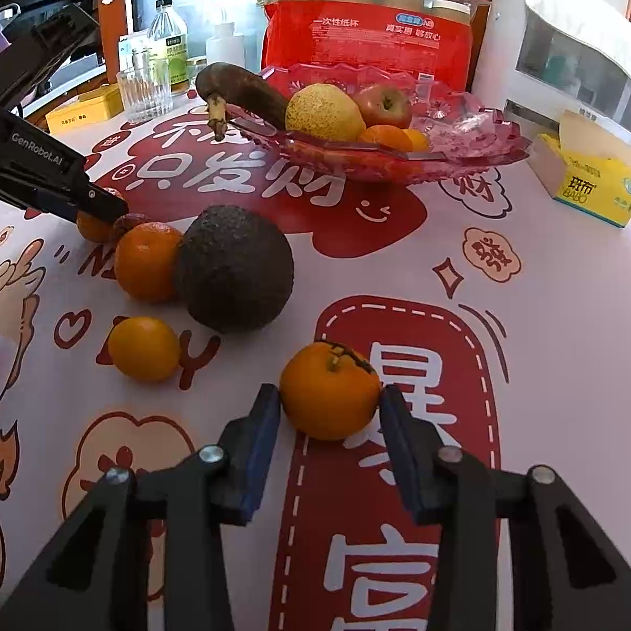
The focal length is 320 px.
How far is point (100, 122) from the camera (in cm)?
37.5
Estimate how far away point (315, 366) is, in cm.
11.4
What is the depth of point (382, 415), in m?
0.11
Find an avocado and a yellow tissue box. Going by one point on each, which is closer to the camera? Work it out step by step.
Avocado: at (233, 277), depth ≈ 12.0 cm
Yellow tissue box: at (572, 175), depth ≈ 25.2 cm
Depths: 12.0 < 25.2
Closer to the camera: avocado
